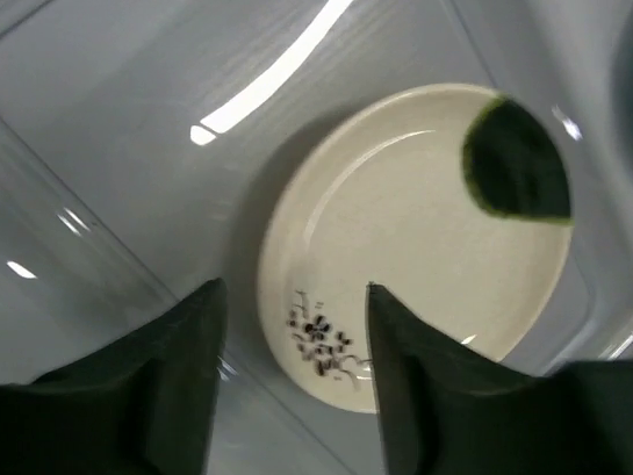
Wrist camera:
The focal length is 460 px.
[INFO] the spot at (376, 333) distance to camera (centimetres): 12.0
[INFO] distance the spot at (515, 27) to the spot at (583, 216) (centimetres): 11.1
[INFO] the spot at (583, 216) depth (from camera) (centimetres): 25.1
